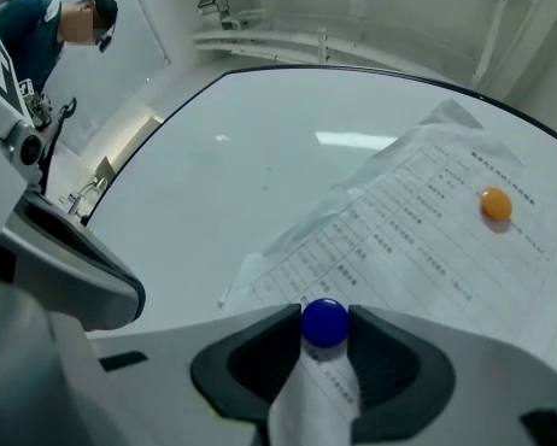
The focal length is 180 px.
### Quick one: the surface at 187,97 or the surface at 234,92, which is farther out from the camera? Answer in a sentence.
Comparing how far the surface at 234,92 and the surface at 187,97 are from the camera, the farther is the surface at 187,97.

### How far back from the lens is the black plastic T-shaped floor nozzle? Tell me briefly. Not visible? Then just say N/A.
N/A

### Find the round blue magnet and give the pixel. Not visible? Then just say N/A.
326,322

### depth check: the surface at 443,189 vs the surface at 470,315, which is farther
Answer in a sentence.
Depth comparison of the surface at 443,189 and the surface at 470,315: the farther is the surface at 443,189.

